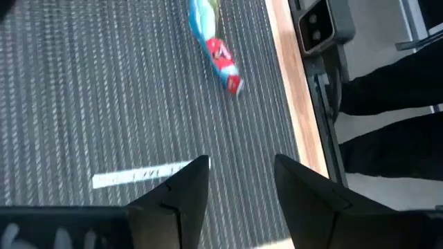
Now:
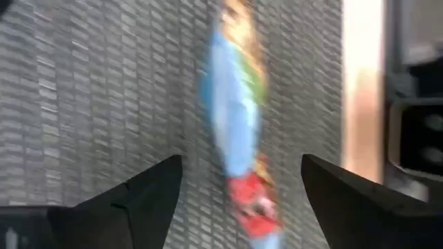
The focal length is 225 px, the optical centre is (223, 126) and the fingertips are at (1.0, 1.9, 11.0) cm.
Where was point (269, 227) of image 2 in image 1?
[228, 62]
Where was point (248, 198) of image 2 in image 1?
[215, 49]
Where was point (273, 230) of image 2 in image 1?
[230, 64]
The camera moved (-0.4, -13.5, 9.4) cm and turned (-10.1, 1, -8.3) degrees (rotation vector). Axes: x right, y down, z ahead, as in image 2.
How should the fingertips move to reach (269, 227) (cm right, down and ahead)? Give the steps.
Same point in image 1: (228, 62)
Lens distortion: small
Without the rotation = (228, 62) rotated by (10.1, -1, 8.3) degrees = (237, 18)
Shift in y = 18 - 227 = -209 px
Pixels from centre = 18 - 126 = -108 px
Depth = (focal length × move down - pixels from centre × move ahead) / shift = (225 × (-13.5) - (-108) × 9.4) / (-209) = (-3037.5 - (-1015.2)) / (-209) = -2022.3 / (-209) = 9.7 cm
Right of the camera = (x - centre x) × depth / focal length = (269 - 223) × 9.7 / 225 = 2.0 cm
Down from the camera = (y - centre y) × depth / focal length = (227 - 126) × 9.7 / 225 = 4.4 cm
Offset = (right, down, depth) - fingertips = (2.0, 4.4, 9.7) - (1.0, 1.9, 11.0) = (1.0, 2.5, -1.3) cm
Is that point where the fingertips would close? no
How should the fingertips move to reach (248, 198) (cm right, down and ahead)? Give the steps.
Same point in image 1: (215, 49)
Lens distortion: small
Without the rotation = (215, 49) rotated by (10.1, -1, 8.3) degrees = (225, 1)
Shift in y = 1 - 198 = -197 px
Pixels from centre = 1 - 126 = -125 px
Depth = (focal length × move down - pixels from centre × move ahead) / shift = (225 × (-13.5) - (-125) × 9.4) / (-197) = (-3037.5 - (-1175)) / (-197) = -1862.5 / (-197) = 9.5 cm
Right of the camera = (x - centre x) × depth / focal length = (248 - 223) × 9.5 / 225 = 1.1 cm
Down from the camera = (y - centre y) × depth / focal length = (198 - 126) × 9.5 / 225 = 3.0 cm
Offset = (right, down, depth) - fingertips = (1.1, 3.0, 9.5) - (1.0, 1.9, 11.0) = (0.1, 1.1, -1.5) cm
Is that point where the fingertips would close? yes
